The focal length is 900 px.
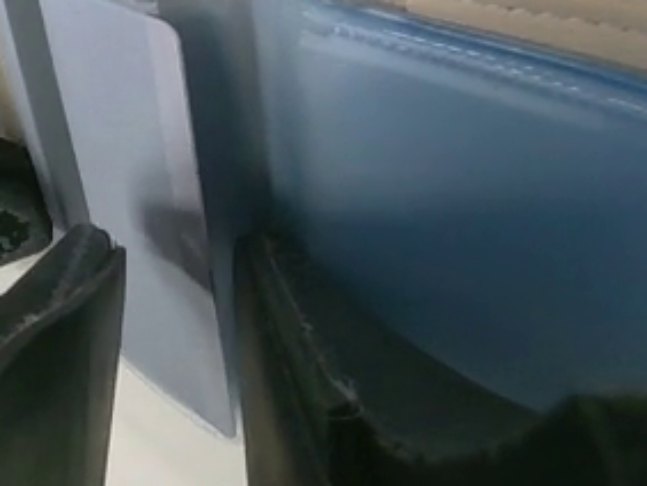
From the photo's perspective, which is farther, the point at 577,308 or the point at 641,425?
the point at 577,308

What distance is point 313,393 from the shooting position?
0.262ft

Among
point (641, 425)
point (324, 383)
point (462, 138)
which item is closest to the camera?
point (641, 425)

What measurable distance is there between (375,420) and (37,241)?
12.5 cm

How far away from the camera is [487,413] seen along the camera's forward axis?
0.250 ft

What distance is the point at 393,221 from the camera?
0.12m

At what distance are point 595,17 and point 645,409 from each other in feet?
0.23

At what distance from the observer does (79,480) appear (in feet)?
0.33

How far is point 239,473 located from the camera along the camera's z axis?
0.21 metres

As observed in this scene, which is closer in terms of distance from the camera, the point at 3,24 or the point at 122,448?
the point at 3,24

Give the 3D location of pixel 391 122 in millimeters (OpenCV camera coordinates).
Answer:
(8, -15, 115)

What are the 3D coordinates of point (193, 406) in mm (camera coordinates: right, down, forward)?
(-26, 32, 179)

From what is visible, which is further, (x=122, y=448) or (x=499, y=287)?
(x=122, y=448)

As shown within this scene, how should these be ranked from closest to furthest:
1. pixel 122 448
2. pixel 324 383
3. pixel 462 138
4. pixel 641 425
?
pixel 641 425 < pixel 324 383 < pixel 462 138 < pixel 122 448

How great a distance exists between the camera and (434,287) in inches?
4.96

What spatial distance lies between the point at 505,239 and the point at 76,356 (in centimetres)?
5.3

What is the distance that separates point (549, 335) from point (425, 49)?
39 millimetres

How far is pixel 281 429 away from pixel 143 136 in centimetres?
6.6

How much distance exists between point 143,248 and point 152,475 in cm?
9.8

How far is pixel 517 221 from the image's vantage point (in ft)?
0.37

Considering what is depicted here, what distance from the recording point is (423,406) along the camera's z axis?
0.253 feet

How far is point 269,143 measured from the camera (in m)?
0.13

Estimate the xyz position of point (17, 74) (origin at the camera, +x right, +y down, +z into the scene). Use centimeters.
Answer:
(-5.6, -3.0, 15.7)
